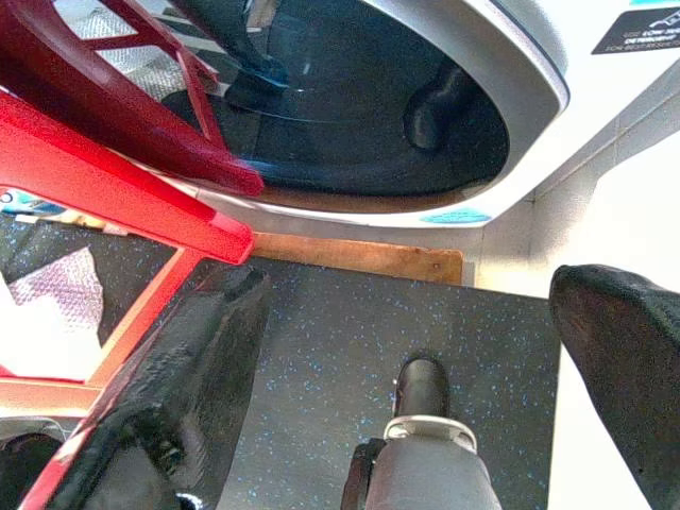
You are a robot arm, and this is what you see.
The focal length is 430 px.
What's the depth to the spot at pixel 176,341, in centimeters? 6.5 centimeters
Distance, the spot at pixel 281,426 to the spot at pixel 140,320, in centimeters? 24.8 centimeters
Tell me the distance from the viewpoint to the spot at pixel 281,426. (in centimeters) 61.5 centimeters
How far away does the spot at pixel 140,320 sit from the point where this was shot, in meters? 0.546 meters
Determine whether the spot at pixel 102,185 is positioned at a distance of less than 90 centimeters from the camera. yes
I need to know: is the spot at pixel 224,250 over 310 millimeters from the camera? yes
